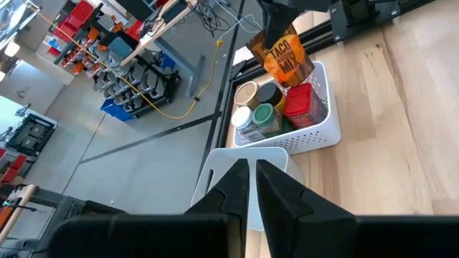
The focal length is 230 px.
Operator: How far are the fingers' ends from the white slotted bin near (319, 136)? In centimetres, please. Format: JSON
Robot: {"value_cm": 31.1}
